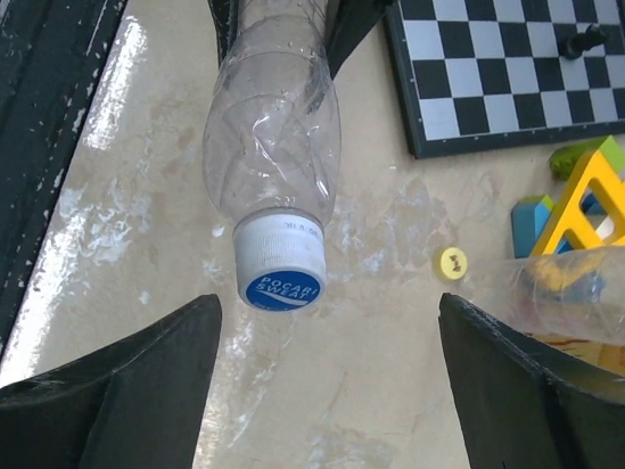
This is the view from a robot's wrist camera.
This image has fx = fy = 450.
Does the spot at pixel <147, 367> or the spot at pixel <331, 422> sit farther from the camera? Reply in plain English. It would be the spot at pixel <331, 422>.
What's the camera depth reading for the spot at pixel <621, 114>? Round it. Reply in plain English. About 47 cm from the camera.
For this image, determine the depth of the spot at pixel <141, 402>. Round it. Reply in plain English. The spot at pixel <141, 402> sits about 9 cm away.
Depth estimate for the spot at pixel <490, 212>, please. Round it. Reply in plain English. Depth: 43 cm.
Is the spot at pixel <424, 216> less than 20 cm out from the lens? No
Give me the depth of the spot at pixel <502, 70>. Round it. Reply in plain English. Roughly 42 cm from the viewpoint.
